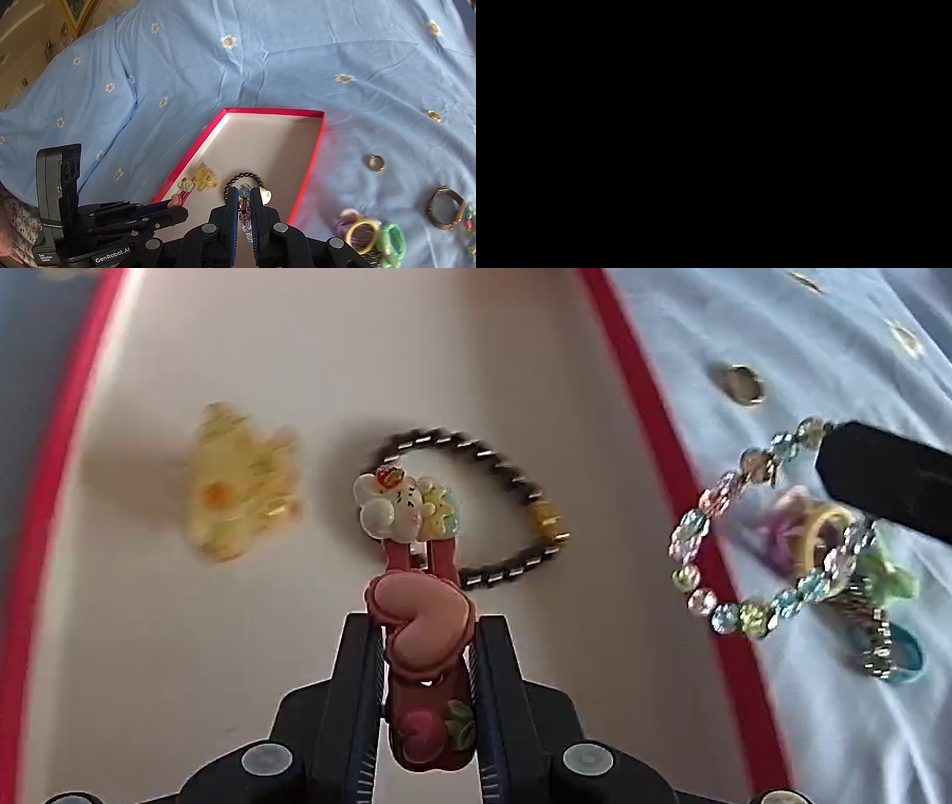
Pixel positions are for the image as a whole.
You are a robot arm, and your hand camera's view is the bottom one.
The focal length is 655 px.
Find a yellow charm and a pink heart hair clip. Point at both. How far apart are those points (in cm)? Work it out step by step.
Yellow charm: at (241, 481), depth ≈ 18.0 cm
Pink heart hair clip: at (415, 598), depth ≈ 11.8 cm
Gap in the image plane ≈ 5.4 cm
Depth gap = 18.0 - 11.8 = 6.2 cm
Straight-line distance = √(gap in the image plane² + depth gap²) = √(5.4² + 6.2²) = 8.2 cm
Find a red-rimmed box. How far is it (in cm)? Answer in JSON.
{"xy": [665, 449], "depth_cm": 23.9}
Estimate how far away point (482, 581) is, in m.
0.204
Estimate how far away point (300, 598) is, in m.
0.188
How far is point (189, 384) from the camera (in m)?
0.222
